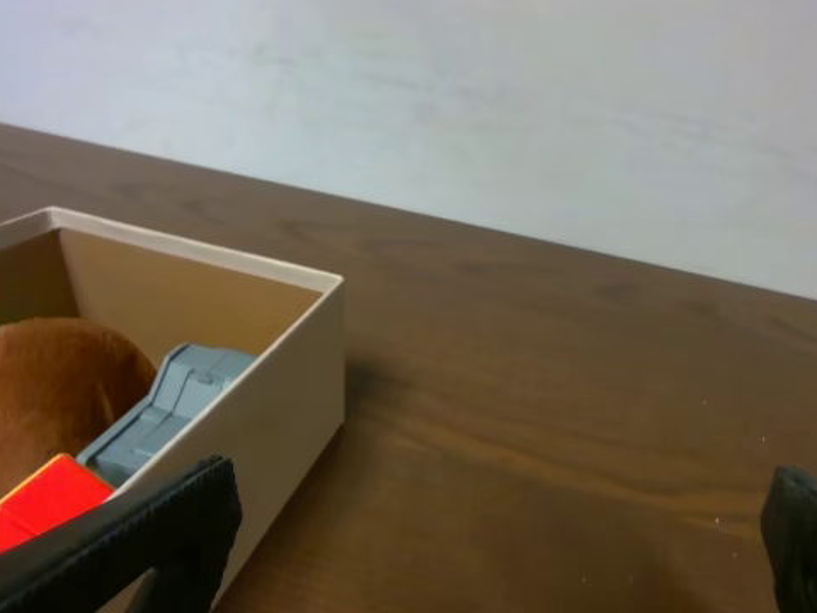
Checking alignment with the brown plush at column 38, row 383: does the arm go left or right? left
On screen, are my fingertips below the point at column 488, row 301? yes
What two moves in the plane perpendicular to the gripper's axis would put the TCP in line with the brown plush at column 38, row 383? left: 7.2 inches, down: 2.0 inches
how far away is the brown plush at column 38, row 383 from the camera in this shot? roughly 8.7 inches
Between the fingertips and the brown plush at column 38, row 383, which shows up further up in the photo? the brown plush at column 38, row 383
